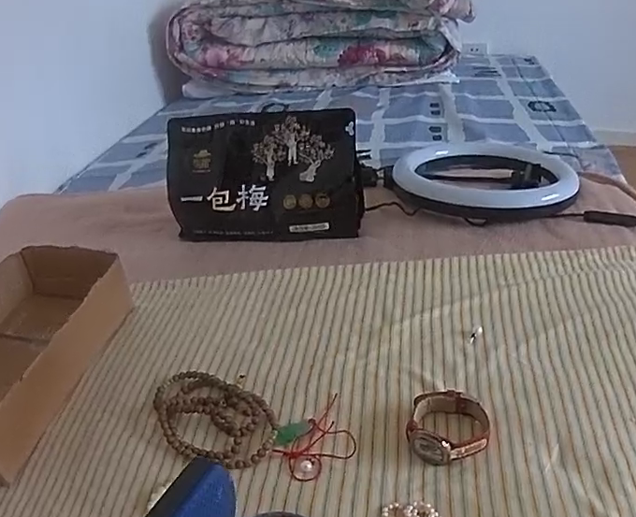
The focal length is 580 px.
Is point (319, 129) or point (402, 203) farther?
point (402, 203)

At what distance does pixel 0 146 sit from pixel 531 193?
2.781 ft

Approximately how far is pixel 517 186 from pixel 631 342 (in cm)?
33.6

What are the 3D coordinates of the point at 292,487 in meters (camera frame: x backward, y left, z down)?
(-0.379, 0.023, 0.157)

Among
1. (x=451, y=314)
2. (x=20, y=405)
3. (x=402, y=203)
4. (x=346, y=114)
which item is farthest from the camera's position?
(x=402, y=203)

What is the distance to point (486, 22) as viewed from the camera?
5.491 ft

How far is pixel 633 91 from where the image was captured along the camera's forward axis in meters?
1.68

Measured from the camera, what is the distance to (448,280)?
568 millimetres

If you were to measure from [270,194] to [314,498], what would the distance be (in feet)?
1.28

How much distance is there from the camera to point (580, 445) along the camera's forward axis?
0.37 meters

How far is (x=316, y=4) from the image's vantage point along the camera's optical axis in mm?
1275

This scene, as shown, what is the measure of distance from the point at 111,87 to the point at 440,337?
1.03m

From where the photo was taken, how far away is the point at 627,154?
1.71 meters

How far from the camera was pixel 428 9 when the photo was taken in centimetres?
122.7

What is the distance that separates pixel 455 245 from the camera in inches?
24.97

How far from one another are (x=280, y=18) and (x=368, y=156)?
1.960ft

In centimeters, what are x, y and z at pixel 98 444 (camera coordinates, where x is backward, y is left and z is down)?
(-43.4, 18.8, 14.5)

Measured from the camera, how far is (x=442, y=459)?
37.7cm

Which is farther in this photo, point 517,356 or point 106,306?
point 106,306

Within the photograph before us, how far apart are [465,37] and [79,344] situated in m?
1.59

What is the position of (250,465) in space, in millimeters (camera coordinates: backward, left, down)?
(-401, 54, 148)

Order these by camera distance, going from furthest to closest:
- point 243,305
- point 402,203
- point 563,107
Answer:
point 563,107 > point 402,203 > point 243,305

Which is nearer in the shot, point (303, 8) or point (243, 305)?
point (243, 305)
